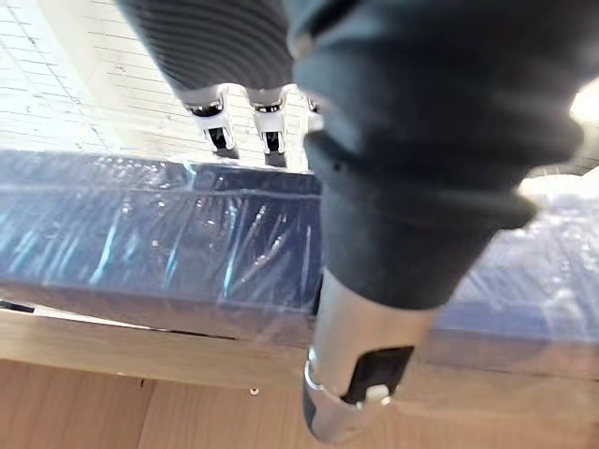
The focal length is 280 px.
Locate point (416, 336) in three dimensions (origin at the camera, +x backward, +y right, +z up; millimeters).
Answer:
(-79, 30, -29)

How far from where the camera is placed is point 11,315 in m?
0.144

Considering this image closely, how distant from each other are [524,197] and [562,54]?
0.080 feet

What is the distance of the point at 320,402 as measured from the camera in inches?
3.33

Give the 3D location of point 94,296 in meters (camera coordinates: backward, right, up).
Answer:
(-0.117, -0.087, -0.026)

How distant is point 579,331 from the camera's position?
107mm

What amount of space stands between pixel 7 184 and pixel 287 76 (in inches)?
5.72

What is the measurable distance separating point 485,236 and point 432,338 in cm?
6.0

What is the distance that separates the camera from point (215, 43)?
5.8 centimetres

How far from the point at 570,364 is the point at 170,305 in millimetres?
161

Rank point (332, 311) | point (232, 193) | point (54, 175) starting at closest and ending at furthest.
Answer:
point (332, 311)
point (232, 193)
point (54, 175)

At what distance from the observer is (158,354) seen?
0.136 m

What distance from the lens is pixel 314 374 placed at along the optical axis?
0.089m

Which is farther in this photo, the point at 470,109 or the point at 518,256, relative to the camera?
the point at 518,256

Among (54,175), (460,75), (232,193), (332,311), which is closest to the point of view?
(460,75)

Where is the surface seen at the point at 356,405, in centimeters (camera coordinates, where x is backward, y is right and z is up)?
(-8.2, 1.4, -5.0)

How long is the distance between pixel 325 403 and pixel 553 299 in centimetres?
9.4

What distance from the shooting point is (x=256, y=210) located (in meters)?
0.112

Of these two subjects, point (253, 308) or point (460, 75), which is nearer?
point (460, 75)

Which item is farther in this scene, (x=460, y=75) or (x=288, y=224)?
(x=288, y=224)

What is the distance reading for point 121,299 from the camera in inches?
4.57

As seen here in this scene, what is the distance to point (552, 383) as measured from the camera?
129 mm

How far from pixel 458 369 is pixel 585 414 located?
4.3cm
